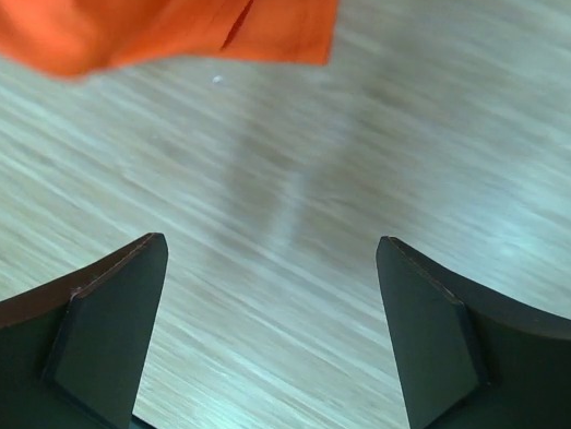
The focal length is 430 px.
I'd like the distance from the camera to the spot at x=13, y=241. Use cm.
Approximately 24.5 centimetres.

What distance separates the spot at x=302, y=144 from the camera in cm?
It's 19.8 centimetres away.

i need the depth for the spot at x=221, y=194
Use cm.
About 21.2 centimetres from the camera.

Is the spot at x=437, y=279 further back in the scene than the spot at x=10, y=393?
yes

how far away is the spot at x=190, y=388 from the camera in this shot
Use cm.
Maybe 23.9 centimetres.

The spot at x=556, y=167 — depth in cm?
17.8 centimetres from the camera.

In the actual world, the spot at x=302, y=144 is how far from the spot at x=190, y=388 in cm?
It comes to 14.8 centimetres.

